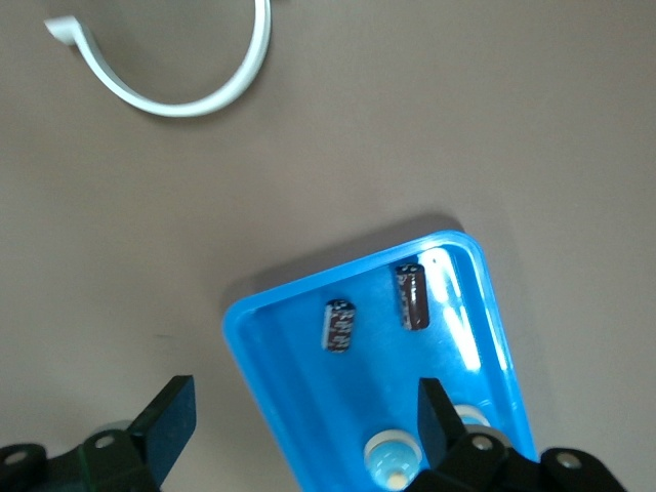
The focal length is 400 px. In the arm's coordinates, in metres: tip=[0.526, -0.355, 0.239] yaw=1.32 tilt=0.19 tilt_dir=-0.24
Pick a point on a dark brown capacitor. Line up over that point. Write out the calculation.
Dark brown capacitor: pixel (411, 274)
Going straight down, the gripper lands at: (320, 244)
Error right in the picture ≈ 0.086 m
Error up in the picture ≈ -0.023 m
Picture right, in the arm's axes = (cos(yaw), sin(yaw)) = (cos(1.32), sin(1.32)) = (0.248, 0.969)
Picture up, in the arm's axes = (-sin(yaw), cos(yaw)) = (-0.969, 0.248)
Move = error right · picture right + error up · picture up = 0.086 · (0.248, 0.969) + (-0.023) · (-0.969, 0.248) = (0.044, 0.078) m
Target = tip + move = (0.526, -0.355) + (0.044, 0.078) = (0.570, -0.277) m
Length of the move = √(0.044² + 0.078²) = 0.090 m
Already lined up (within 0.02 m)? 0.090 ≥ 0.02, so no
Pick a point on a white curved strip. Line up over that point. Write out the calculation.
White curved strip: pixel (67, 30)
Going straight down, the gripper lands at: (320, 244)
Error right in the picture ≈ -0.200 m
Error up in the picture ≈ 0.193 m
Picture right, in the arm's axes = (cos(yaw), sin(yaw)) = (cos(1.32), sin(1.32)) = (0.248, 0.969)
Picture up, in the arm's axes = (-sin(yaw), cos(yaw)) = (-0.969, 0.248)
Move = error right · picture right + error up · picture up = -0.200 · (0.248, 0.969) + 0.193 · (-0.969, 0.248) = (-0.237, -0.146) m
Target = tip + move = (0.526, -0.355) + (-0.237, -0.146) = (0.289, -0.501) m
Length of the move = √((-0.237)² + (-0.146)²) = 0.278 m
Already lined up (within 0.02 m)? 0.278 ≥ 0.02, so no
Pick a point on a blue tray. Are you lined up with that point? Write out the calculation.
Blue tray: pixel (324, 402)
Going straight down, the gripper lands at: (320, 244)
Error right in the picture ≈ -0.001 m
Error up in the picture ≈ -0.187 m
Picture right, in the arm's axes = (cos(yaw), sin(yaw)) = (cos(1.32), sin(1.32)) = (0.248, 0.969)
Picture up, in the arm's axes = (-sin(yaw), cos(yaw)) = (-0.969, 0.248)
Move = error right · picture right + error up · picture up = -0.001 · (0.248, 0.969) + (-0.187) · (-0.969, 0.248) = (0.181, -0.047) m
Target = tip + move = (0.526, -0.355) + (0.181, -0.047) = (0.707, -0.402) m
Length of the move = √(0.181² + (-0.047)²) = 0.187 m
Lined up (within 0.02 m)? 0.187 ≥ 0.02, so no
